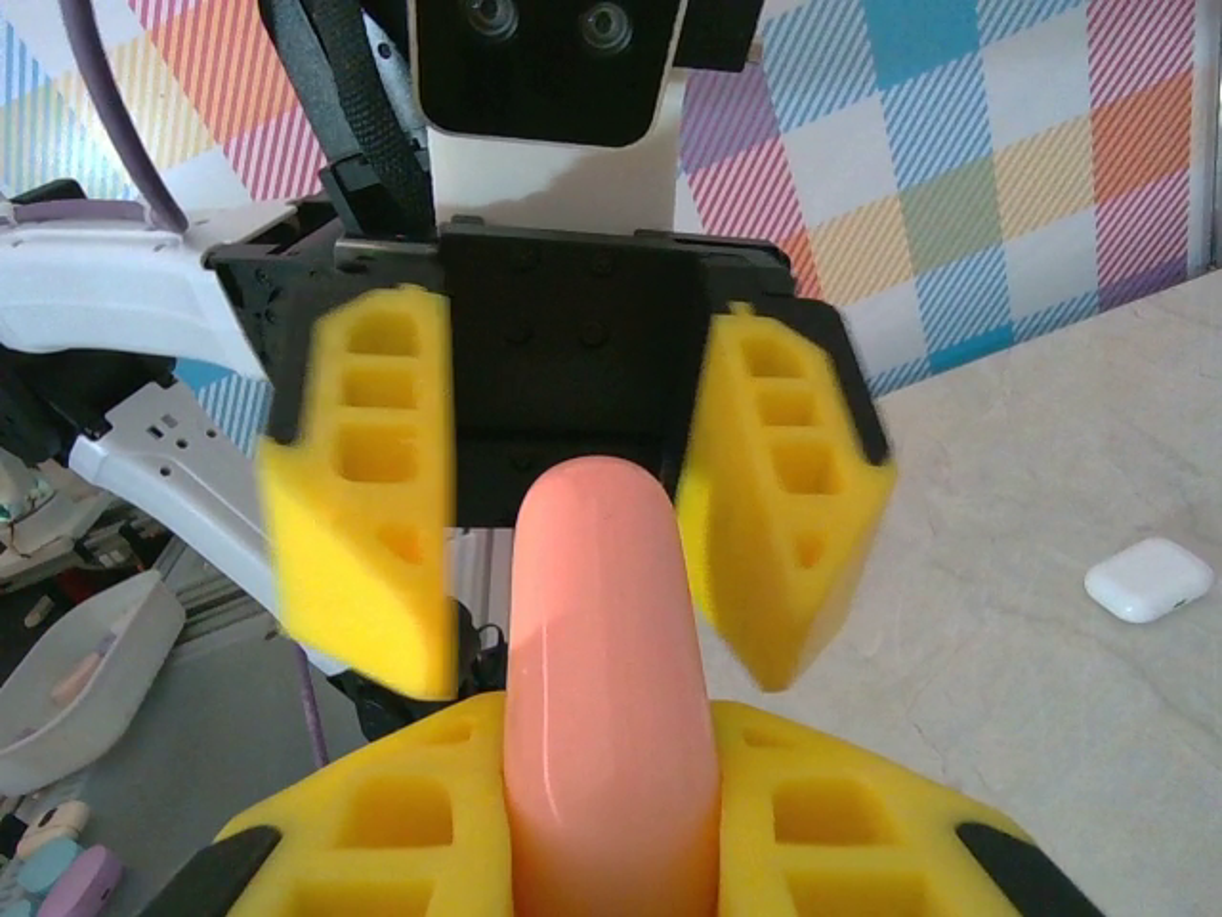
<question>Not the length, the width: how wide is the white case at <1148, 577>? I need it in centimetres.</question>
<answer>6.0 cm</answer>
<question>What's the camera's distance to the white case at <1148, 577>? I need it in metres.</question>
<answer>0.434 m</answer>
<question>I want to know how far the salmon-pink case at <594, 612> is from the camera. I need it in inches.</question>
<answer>3.0 in</answer>
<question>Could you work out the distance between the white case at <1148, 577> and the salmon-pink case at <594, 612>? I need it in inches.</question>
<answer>19.1 in</answer>
